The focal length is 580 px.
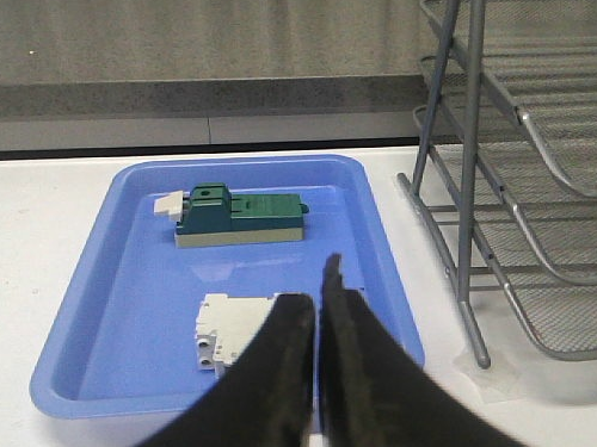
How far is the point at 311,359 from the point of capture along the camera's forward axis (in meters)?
0.10

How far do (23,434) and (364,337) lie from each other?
1.240ft

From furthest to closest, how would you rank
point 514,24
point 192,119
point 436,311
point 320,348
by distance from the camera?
point 192,119, point 514,24, point 436,311, point 320,348

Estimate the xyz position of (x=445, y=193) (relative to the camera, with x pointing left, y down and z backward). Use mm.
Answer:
(-157, -32, -618)

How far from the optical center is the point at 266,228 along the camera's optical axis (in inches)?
21.71

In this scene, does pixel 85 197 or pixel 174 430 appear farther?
pixel 85 197

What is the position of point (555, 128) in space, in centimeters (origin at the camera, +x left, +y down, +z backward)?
(-18.4, -6.8, -41.2)

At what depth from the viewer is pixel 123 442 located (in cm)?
39.0

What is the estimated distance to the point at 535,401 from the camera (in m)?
0.41

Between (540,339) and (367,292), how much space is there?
151 mm

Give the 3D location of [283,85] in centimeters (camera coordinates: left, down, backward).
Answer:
(1.7, -16.0, -67.1)

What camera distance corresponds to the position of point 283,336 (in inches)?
3.92

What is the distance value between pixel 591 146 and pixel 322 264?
0.806 ft

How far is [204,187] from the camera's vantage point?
0.56 meters

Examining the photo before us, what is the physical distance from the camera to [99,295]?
487 millimetres

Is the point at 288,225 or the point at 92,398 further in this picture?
the point at 288,225

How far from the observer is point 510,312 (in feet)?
1.57

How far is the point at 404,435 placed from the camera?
0.221 ft

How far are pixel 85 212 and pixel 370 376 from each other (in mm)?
581

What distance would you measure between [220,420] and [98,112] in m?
0.67

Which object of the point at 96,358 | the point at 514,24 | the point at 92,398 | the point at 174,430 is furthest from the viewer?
the point at 514,24

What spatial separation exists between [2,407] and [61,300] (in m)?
0.11

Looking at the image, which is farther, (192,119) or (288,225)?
(192,119)
